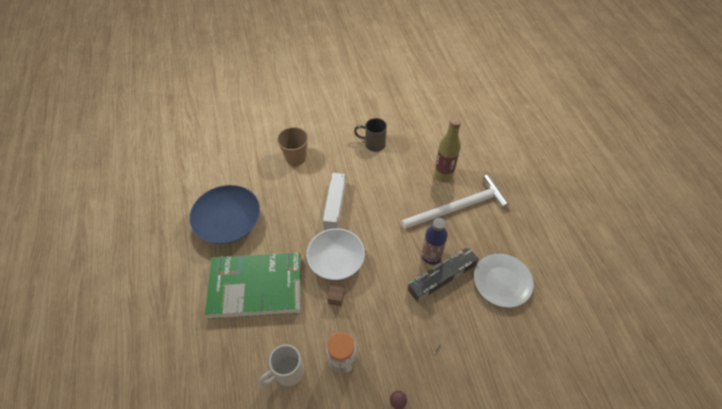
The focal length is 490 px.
How far do you reckon the ball at (x=398, y=400) is from the spot at (x=168, y=118) (centimetres)? Roughly is fine. Reply in plain English.
Answer: I'd say 115 cm.
Farther one, the bowl at (x=335, y=254) or the ball at (x=398, y=400)? Reply in plain English.
Answer: The bowl is farther.
If I'm looking through this camera, how far away is the mug at (x=284, y=365) (centimetres)? Roughly is fine. Reply in plain English.
Answer: Approximately 115 cm.
How far from the jar at (x=341, y=352) is the bowl at (x=335, y=254) (centimetres)? Roughly is fine. Reply in plain English.
Answer: Around 32 cm.
quick check: the spot at (x=353, y=23) or the spot at (x=210, y=267) closer to cam? Reply in plain English.
Answer: It's the spot at (x=210, y=267).
Taking depth into account, what's the distance between the spot at (x=254, y=287) and the mug at (x=284, y=365) (centimetres)? Roughly is fine. Reply in plain English.
Answer: Best guess: 21 cm.
Relative to the camera, is the spot at (x=492, y=278) nearer than the jar at (x=341, y=352)? True or false?
Answer: false
